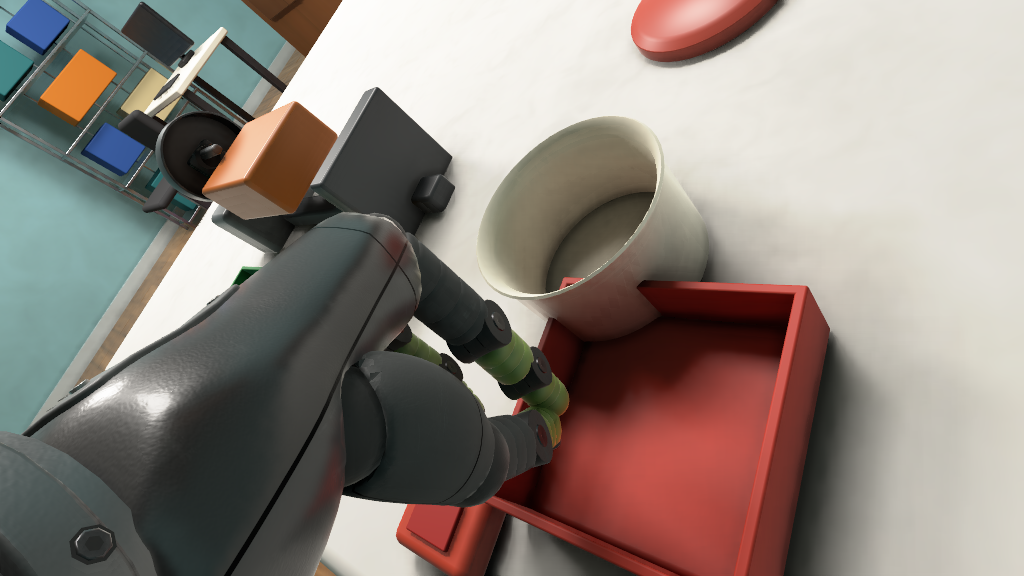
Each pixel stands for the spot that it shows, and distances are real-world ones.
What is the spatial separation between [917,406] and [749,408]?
2.02 inches

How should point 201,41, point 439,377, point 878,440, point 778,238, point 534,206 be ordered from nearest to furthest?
point 439,377
point 878,440
point 778,238
point 534,206
point 201,41

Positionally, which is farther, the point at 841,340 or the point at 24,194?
the point at 24,194

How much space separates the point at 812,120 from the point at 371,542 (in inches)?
12.50

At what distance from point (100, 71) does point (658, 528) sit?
4930 millimetres

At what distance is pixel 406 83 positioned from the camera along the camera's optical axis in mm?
622

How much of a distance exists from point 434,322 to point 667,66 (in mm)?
270

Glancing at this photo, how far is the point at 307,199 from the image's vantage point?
1.916 feet

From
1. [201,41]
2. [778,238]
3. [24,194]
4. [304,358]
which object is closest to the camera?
[304,358]

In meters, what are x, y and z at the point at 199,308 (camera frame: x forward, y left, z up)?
(0.689, 0.402, -0.026)

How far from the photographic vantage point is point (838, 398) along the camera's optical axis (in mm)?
192

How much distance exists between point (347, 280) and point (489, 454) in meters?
0.051

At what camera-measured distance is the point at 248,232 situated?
1.919 feet

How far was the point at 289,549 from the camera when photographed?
74mm

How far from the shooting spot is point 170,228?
4607 millimetres

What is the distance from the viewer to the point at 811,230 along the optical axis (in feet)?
0.752

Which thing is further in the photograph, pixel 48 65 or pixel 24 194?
pixel 24 194

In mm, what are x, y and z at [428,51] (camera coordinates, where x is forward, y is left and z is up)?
(629, 98, 278)

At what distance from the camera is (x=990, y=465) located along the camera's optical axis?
0.159 metres

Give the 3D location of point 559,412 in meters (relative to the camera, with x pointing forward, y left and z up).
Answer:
(0.189, -0.017, -0.044)

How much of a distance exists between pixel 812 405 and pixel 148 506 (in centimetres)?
20.0

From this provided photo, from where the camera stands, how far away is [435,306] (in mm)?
151

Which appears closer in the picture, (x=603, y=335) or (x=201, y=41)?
(x=603, y=335)
